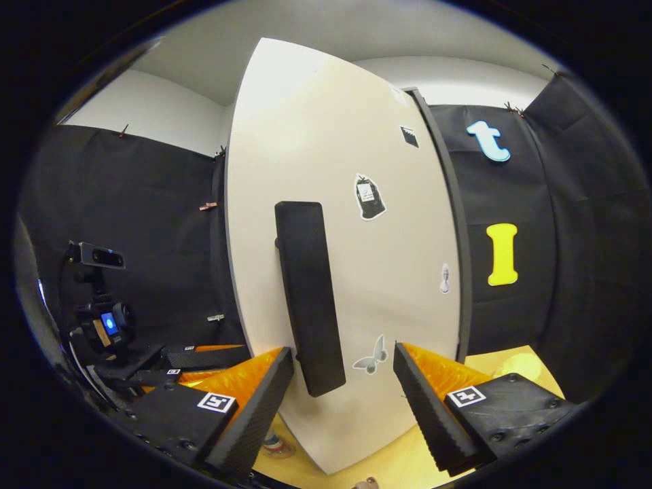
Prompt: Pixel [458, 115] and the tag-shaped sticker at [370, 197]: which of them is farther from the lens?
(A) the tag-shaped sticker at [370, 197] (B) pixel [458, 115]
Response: B

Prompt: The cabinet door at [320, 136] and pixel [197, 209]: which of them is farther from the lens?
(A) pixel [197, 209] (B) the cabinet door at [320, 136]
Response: A

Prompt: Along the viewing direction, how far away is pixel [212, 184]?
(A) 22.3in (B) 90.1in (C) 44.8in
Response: C

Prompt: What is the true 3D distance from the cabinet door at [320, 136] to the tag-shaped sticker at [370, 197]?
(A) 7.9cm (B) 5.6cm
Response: A

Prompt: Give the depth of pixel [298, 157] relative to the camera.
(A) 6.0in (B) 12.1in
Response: A

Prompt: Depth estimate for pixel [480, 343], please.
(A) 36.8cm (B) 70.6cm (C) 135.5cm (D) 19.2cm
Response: B

